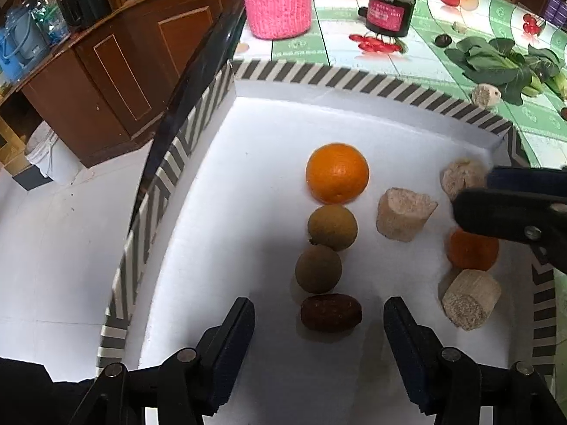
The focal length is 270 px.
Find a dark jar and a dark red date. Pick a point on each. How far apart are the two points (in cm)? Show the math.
Dark jar: at (387, 8), depth ≈ 22.5 cm
Dark red date: at (330, 312), depth ≈ 11.7 cm
Offset across the image ≈ 31.0 cm
Depth offset = 22.5 − 11.7 = 10.8 cm
Total distance = √(offset across the image² + depth offset²) = √(31.0² + 10.8²) = 32.8 cm
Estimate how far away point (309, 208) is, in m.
0.15
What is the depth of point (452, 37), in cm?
28.2
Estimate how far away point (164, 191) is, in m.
0.12
